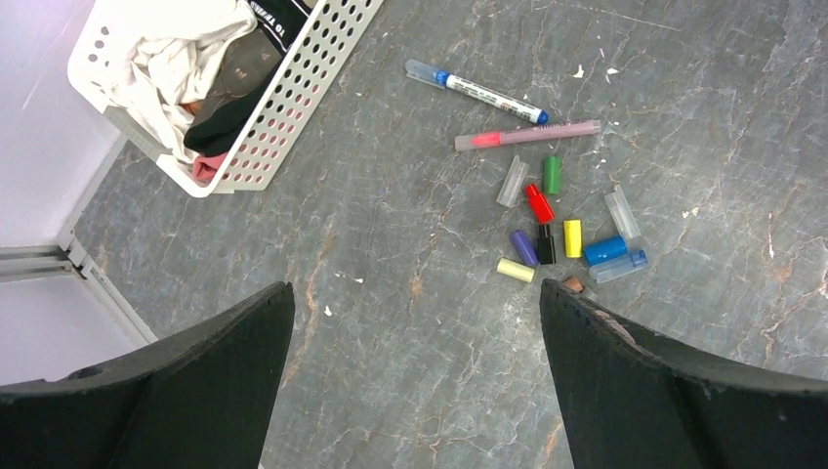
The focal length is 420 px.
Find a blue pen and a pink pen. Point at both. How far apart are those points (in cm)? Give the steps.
Blue pen: pixel (477, 94), depth: about 36.1 cm
Pink pen: pixel (528, 134), depth: about 34.8 cm
Gap in the image plane: about 5.5 cm
Depth gap = 36.1 - 34.8 = 1.3 cm
Total distance = sqrt(gap in the image plane^2 + depth gap^2) = sqrt(5.5^2 + 1.3^2) = 5.7 cm
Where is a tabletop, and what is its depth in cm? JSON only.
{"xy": [420, 322], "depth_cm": 39.3}
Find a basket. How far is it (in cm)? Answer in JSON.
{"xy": [293, 108], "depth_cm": 38.2}
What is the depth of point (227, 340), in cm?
9.7
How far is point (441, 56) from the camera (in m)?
0.378
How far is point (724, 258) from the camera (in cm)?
32.1
